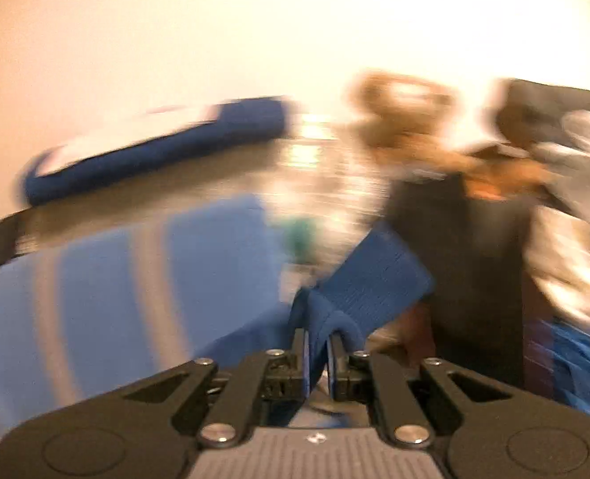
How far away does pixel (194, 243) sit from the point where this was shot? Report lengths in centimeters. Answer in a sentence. Looking through the camera, pixel (194, 243) is about 44.2 centimeters away.
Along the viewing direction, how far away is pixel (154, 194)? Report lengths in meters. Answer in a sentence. From the lens, pixel (154, 194) is about 0.529 meters away.
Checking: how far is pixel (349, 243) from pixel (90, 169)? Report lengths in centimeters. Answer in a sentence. As the crow flies, pixel (349, 243) to pixel (90, 169) is 42.6 centimeters.
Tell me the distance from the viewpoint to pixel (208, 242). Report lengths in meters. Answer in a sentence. In this image, the depth of pixel (208, 242) is roughly 0.444 meters.
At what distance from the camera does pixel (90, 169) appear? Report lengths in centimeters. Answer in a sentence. Along the camera's viewing axis, pixel (90, 169) is 45.8 centimeters out.
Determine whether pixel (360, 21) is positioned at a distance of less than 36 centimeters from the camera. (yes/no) no
